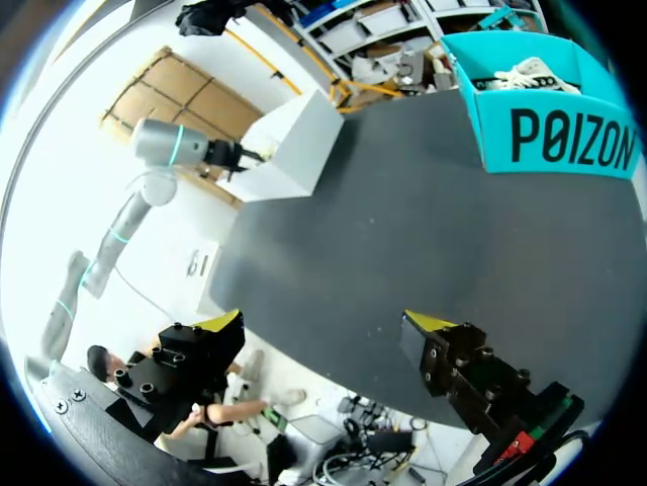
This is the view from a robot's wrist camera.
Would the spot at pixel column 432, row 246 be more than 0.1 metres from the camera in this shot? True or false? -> true
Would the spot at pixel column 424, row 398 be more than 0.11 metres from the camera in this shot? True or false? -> true
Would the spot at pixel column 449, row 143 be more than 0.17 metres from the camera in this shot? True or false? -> true
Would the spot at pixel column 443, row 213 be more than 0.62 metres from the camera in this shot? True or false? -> false
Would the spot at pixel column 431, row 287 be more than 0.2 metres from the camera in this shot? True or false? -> true
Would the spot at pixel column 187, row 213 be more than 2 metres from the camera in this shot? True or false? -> false
